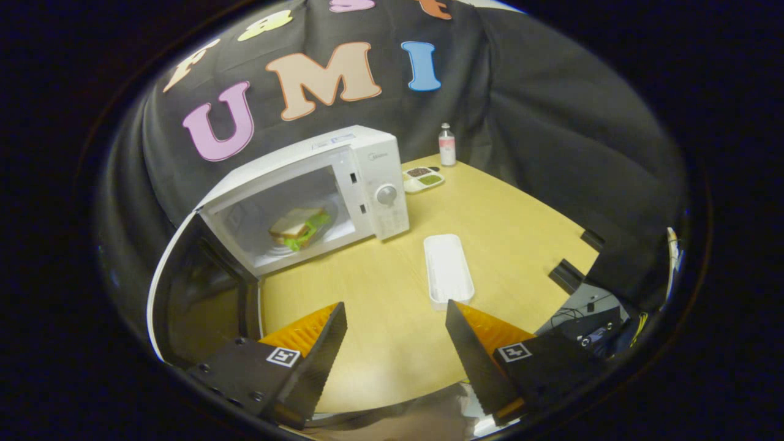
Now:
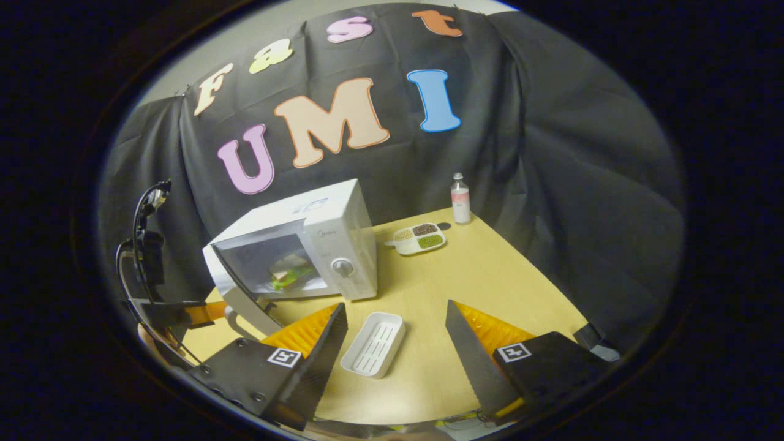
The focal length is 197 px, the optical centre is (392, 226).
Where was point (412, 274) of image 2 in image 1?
[428, 207]
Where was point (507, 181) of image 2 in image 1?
[474, 136]
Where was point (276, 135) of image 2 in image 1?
[261, 91]
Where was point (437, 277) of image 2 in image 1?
[453, 206]
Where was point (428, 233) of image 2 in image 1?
[424, 174]
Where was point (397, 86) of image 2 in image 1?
[392, 51]
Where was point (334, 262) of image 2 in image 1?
[381, 189]
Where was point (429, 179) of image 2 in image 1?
[412, 132]
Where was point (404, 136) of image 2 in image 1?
[393, 93]
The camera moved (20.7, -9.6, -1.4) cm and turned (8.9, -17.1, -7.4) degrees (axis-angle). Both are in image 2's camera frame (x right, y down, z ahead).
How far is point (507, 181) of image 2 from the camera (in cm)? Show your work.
Same point in image 1: (474, 136)
Lens distortion: too large to triangulate
Depth ~ 77.8 cm
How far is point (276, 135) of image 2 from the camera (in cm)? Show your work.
Same point in image 1: (261, 91)
Lens distortion: too large to triangulate
Depth ~ 55.4 cm
